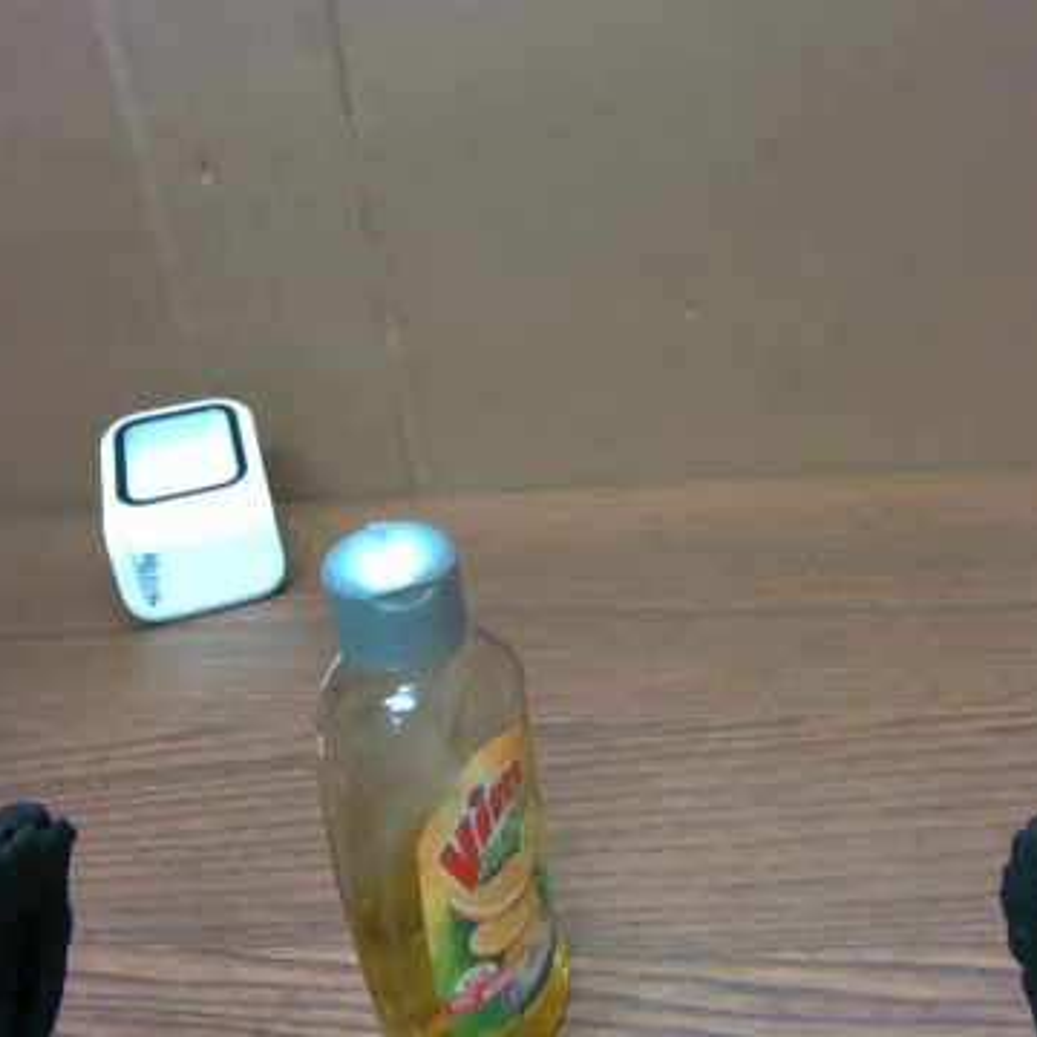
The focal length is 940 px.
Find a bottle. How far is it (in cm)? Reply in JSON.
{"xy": [427, 773], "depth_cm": 22.4}
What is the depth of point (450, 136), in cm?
55.2
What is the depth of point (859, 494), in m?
0.59
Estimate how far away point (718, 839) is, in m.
0.34
